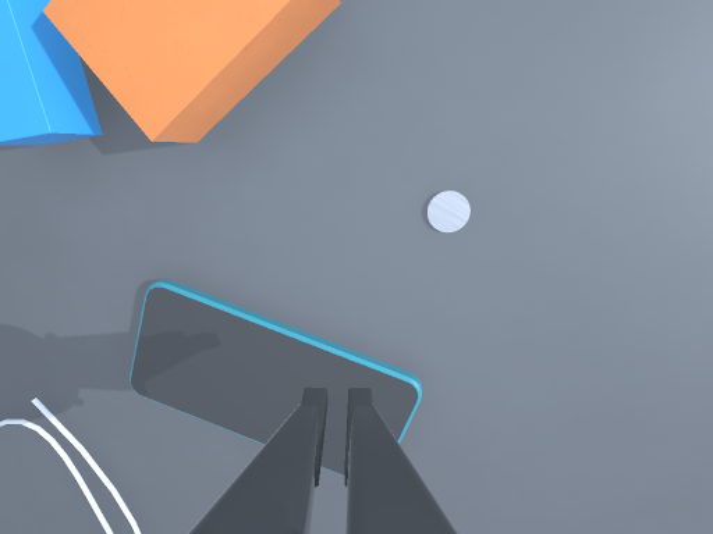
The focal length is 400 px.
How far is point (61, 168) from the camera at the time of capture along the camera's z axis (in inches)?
7.78

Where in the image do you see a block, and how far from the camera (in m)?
[184,53], 0.141 m

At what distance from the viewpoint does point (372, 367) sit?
197 mm

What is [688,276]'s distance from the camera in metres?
0.172

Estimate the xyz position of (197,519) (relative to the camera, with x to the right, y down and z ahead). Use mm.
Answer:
(-103, 164, 256)

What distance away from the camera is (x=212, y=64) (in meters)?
0.141

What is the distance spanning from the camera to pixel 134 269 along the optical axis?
0.684 ft

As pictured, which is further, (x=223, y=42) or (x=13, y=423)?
(x=13, y=423)

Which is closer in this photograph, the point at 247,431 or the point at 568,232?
the point at 568,232

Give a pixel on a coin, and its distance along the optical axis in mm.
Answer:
(449, 212), 176 mm

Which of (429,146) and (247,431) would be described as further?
(247,431)

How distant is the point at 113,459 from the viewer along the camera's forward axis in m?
0.250

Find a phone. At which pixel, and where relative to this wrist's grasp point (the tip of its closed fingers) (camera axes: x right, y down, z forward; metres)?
[255, 369], offset (-0.047, 0.010, 0.074)

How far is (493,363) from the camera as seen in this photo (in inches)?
7.73

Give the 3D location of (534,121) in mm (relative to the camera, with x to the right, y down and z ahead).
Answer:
(73, -60, 163)

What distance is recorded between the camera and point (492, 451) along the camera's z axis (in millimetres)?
211

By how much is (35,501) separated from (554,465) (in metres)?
0.336

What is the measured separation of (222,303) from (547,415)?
175mm

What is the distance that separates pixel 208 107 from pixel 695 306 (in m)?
0.227

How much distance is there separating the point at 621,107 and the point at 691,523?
8.52 inches
